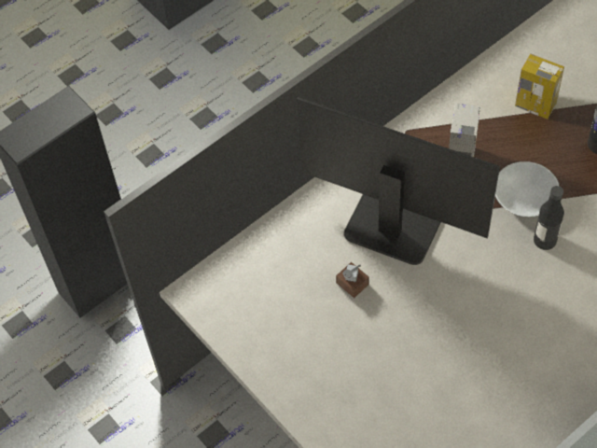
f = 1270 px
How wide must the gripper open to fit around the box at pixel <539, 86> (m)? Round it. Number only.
0.1
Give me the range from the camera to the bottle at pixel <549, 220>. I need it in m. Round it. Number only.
3.1
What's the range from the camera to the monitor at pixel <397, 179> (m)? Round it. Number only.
3.0
